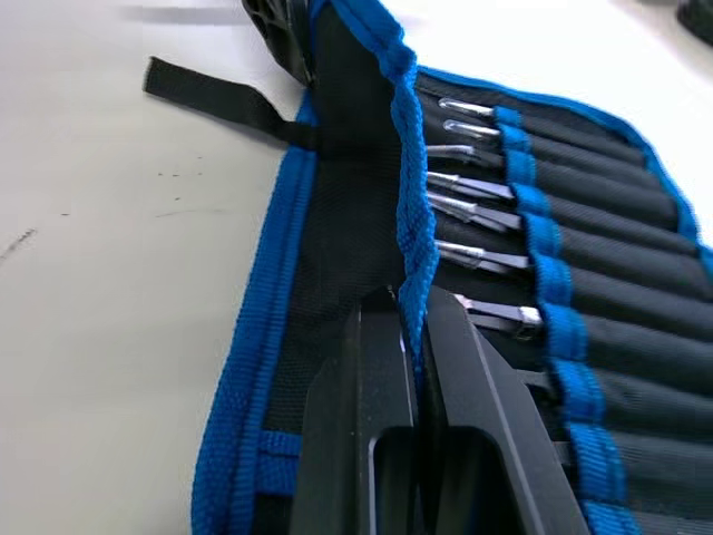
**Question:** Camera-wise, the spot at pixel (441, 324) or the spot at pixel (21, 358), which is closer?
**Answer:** spot at pixel (441, 324)

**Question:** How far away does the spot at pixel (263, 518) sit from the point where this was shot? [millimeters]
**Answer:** 89

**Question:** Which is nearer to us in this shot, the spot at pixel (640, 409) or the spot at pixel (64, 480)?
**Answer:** spot at pixel (64, 480)

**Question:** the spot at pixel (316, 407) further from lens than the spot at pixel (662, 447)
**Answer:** No

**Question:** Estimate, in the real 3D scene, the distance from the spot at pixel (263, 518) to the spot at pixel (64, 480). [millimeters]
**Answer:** 44

